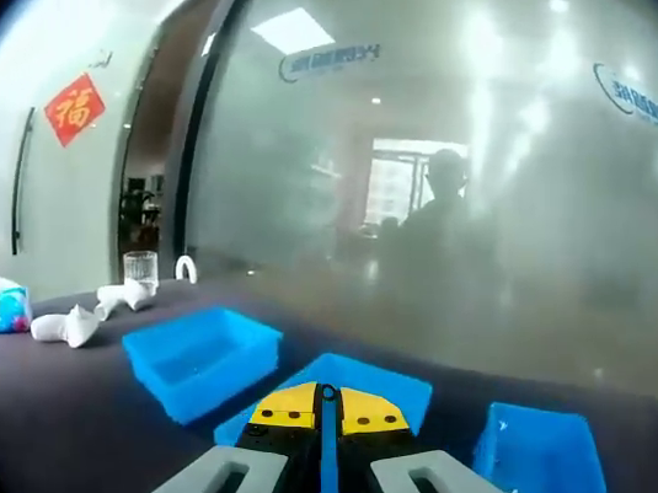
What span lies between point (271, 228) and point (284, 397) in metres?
0.462

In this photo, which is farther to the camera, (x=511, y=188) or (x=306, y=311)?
(x=306, y=311)

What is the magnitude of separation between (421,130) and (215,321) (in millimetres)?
425

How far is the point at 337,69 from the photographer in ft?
1.434

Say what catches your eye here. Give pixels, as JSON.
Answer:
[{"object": "red diamond-shaped paper sign", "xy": [69, 108]}]

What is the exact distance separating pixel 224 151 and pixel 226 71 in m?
0.278

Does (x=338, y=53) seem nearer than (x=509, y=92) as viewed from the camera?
No

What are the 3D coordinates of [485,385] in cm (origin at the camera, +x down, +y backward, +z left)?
(19.3, -28.1, -22.1)

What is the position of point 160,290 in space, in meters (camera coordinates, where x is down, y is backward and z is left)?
(0.091, -0.483, 0.372)

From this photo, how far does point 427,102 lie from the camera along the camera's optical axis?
1.195 feet

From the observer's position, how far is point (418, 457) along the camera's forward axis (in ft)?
0.173

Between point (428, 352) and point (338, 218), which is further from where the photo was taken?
point (338, 218)

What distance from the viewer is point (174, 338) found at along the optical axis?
0.878ft

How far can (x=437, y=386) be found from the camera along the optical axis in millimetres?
287

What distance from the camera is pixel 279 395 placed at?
9.3cm

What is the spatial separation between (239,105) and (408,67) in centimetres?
42.2

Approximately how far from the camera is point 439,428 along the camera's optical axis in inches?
8.09

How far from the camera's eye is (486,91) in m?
0.311
